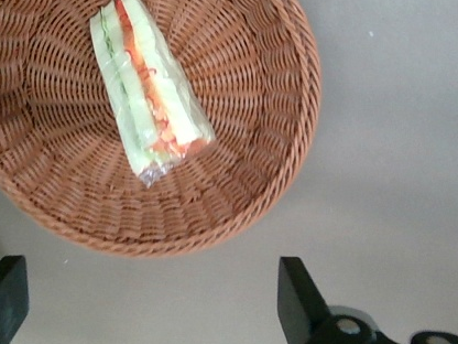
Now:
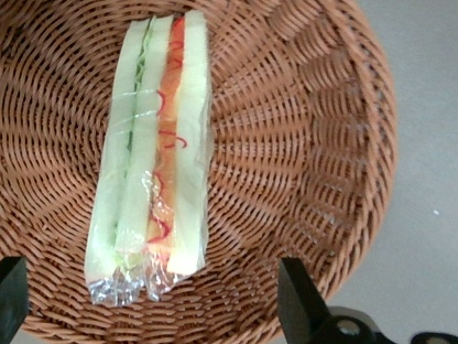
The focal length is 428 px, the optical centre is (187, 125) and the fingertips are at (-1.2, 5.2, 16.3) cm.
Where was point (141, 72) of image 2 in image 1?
[110, 45]
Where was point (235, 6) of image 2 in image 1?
out of view
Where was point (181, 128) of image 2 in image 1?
[148, 62]
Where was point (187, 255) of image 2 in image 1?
[184, 129]
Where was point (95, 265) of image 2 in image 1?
[138, 165]
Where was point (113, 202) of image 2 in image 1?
[129, 124]
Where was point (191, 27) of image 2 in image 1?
[126, 0]
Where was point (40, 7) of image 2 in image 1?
[29, 43]
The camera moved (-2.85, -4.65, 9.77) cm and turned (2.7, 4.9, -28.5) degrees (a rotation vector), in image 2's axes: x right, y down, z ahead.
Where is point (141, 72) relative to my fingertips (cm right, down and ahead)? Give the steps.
In image 1: (110, 45)
Lens distortion: small
Corrected for the turn = (110, 45) rotated by (-2.7, -4.9, 28.5) degrees = (117, 28)
Disparity in y = 28 - 72 = -44 px
Pixels from centre = 28 - 125 = -97 px
Depth = (focal length × move down - pixels from centre × move ahead) / disparity = (428 × (-4.65) - (-97) × 9.77) / (-44) = (-1990.2 - (-947.69)) / (-44) = -1042.51 / (-44) = 23.7 cm
Right of the camera = (x - centre x) × depth / focal length = (141 - 187) × 23.7 / 428 = -2.5 cm
Down from the camera = (y - centre y) × depth / focal length = (72 - 125) × 23.7 / 428 = -2.9 cm
From the fingertips = (right, down, depth) - fingertips = (-2.5, -2.9, 23.7) - (-1.2, 5.2, 16.3) = (-1.3, -8.1, 7.4) cm
Between the fingers? no
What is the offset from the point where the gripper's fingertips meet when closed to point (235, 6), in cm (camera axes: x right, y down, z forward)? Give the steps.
In image 1: out of view, so can't triangulate
Estimated depth ≈ 26.4 cm
Right of the camera = (x - centre x) × depth / focal length = (235 - 187) × 26.4 / 428 = 3.0 cm
Down from the camera = (y - centre y) × depth / focal length = (6 - 125) × 26.4 / 428 = -7.3 cm
From the fingertips = (right, down, depth) - fingertips = (3.0, -7.3, 26.4) - (-1.2, 5.2, 16.3) = (4.2, -12.5, 10.1) cm
Between the fingers? no
